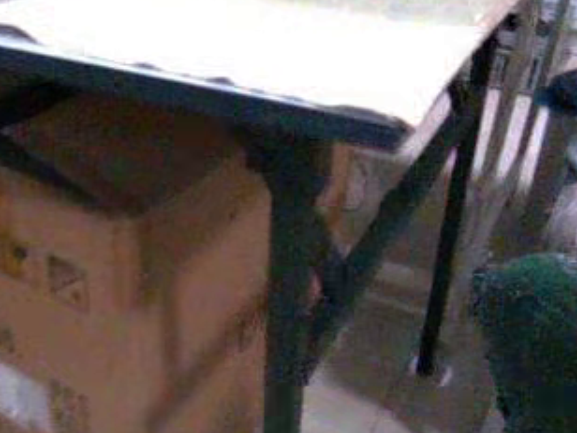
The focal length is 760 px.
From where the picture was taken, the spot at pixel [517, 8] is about 0.513 metres away.
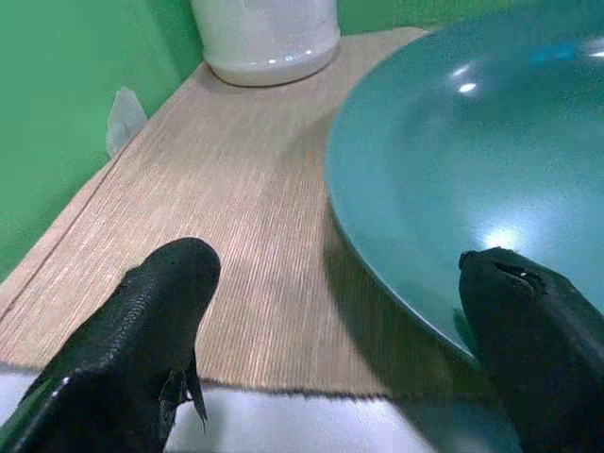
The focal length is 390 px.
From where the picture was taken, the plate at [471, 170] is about 0.163 metres away.
